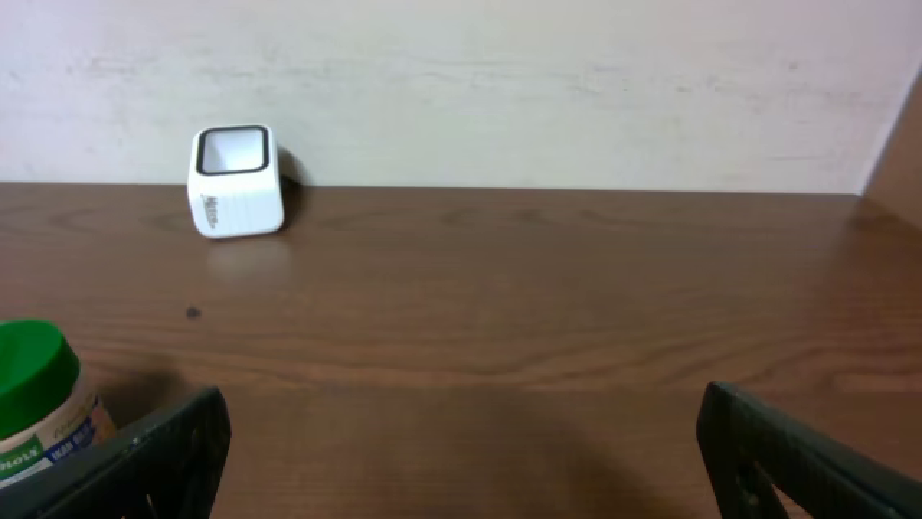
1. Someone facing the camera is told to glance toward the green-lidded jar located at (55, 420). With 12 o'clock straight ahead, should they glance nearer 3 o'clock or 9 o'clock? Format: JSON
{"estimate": "3 o'clock"}
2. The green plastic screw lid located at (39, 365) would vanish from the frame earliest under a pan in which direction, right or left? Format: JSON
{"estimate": "right"}
